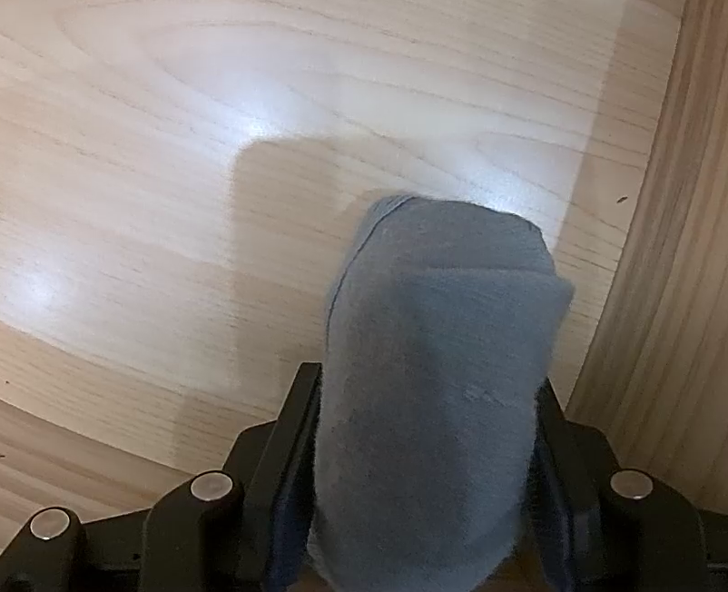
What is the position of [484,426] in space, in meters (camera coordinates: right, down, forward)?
(0.019, 0.021, 0.086)

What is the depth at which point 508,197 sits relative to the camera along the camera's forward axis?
0.443 feet

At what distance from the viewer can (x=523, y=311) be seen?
94 millimetres

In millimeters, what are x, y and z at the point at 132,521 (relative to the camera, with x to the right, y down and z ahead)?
(-39, 37, 80)

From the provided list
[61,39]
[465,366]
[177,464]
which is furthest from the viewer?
[177,464]

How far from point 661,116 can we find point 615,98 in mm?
15

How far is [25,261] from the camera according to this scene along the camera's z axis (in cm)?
13.2

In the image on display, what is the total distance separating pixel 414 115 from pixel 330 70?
0.023m

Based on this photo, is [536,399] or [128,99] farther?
[128,99]

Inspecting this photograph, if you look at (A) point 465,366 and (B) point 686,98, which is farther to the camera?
(B) point 686,98

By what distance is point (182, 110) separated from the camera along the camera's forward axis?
126 mm

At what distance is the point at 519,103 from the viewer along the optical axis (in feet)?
0.425

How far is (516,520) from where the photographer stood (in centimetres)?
8.8

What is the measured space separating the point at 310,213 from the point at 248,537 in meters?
0.081

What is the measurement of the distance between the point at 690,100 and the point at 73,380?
0.185m

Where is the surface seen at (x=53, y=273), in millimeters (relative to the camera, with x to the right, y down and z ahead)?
(-84, -4, 133)

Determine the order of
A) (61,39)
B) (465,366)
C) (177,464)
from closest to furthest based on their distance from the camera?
(465,366) < (61,39) < (177,464)

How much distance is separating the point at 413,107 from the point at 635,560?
0.108 m

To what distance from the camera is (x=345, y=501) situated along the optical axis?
0.085 meters

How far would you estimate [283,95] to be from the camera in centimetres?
12.7

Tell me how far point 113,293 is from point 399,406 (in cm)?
8.8

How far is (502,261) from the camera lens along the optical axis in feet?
0.319
